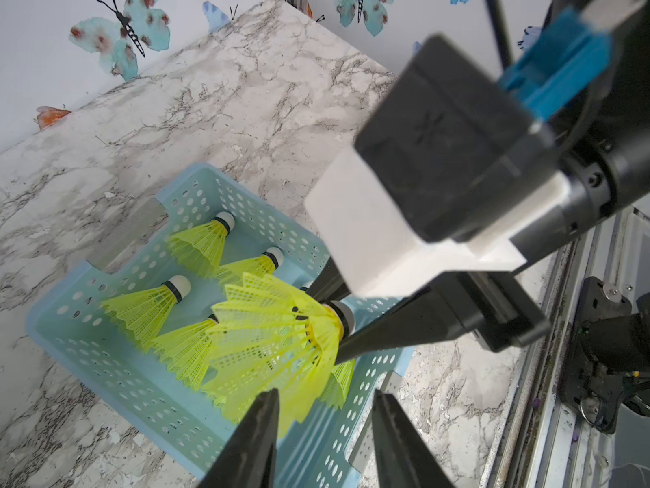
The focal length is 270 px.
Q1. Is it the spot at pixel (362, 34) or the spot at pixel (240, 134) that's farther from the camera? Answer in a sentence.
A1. Comparing how far the spot at pixel (362, 34) and the spot at pixel (240, 134) are from the camera, the farther is the spot at pixel (362, 34).

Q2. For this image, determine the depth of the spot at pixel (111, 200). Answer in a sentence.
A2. The spot at pixel (111, 200) is at a depth of 0.362 metres.

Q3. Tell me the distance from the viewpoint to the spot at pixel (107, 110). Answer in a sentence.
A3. The image puts the spot at pixel (107, 110) at a depth of 0.418 metres.

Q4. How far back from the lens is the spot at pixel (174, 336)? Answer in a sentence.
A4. In this image, the depth of the spot at pixel (174, 336) is roughly 0.271 metres.

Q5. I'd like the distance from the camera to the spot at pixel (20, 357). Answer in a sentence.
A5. The camera's distance to the spot at pixel (20, 357) comes out to 0.279 metres.

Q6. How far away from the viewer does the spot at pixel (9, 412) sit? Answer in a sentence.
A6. By my estimate, the spot at pixel (9, 412) is 0.260 metres from the camera.

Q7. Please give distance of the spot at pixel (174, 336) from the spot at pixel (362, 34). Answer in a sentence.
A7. The estimated distance from the spot at pixel (362, 34) to the spot at pixel (174, 336) is 0.663 metres.

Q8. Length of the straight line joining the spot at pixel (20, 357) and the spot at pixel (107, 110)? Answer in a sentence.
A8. From the spot at pixel (20, 357) to the spot at pixel (107, 110) it is 0.332 metres.

